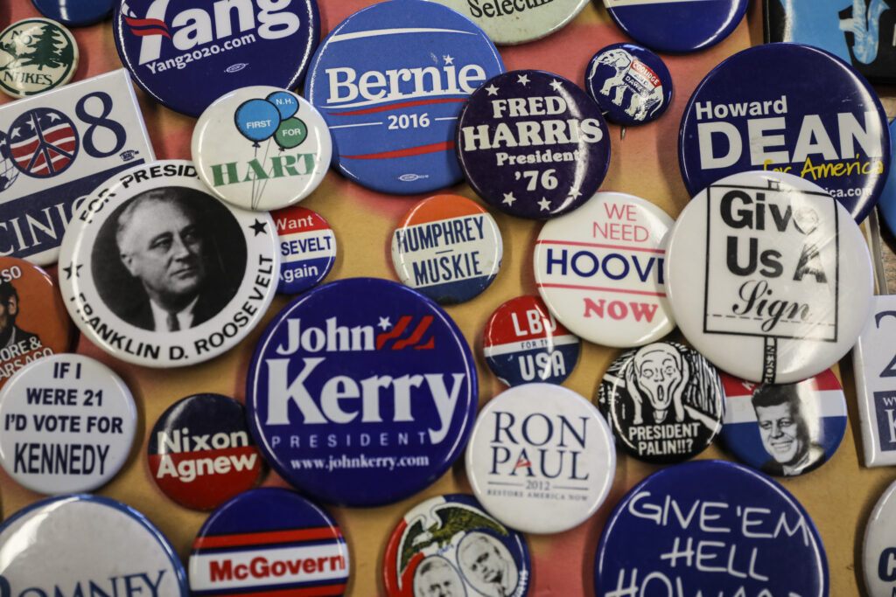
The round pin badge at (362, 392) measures 6 centimetres across.
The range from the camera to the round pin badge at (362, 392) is 22 centimetres.
